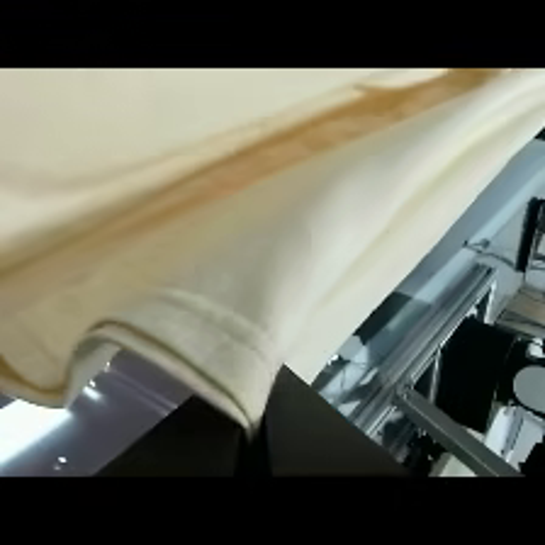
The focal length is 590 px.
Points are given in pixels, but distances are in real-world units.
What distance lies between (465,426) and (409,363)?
0.163 m

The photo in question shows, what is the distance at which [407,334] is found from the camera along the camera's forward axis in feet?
2.211

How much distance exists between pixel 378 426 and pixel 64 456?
1.347 ft

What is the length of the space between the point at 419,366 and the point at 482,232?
23.6 centimetres

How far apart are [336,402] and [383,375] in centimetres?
10.7

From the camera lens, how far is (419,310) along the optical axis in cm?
68.6

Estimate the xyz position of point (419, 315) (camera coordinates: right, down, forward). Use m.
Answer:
(0.196, 0.039, 0.692)

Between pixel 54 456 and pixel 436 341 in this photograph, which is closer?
pixel 54 456

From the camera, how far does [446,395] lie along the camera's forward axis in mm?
791

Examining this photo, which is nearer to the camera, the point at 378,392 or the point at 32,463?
the point at 32,463

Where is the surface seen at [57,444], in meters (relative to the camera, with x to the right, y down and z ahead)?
(-0.099, 0.082, 0.295)

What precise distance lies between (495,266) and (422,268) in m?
0.352

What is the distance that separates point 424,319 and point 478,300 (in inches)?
6.70

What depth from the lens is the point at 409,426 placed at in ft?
2.522

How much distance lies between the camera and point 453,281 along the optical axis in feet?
2.521

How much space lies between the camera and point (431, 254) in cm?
68.9

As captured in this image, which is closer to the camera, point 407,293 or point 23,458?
point 23,458

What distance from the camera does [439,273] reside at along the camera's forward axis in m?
0.707

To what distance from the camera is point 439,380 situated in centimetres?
77.7

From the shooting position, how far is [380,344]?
0.609m

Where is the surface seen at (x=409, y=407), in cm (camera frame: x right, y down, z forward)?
(16.9, 13.7, 63.4)
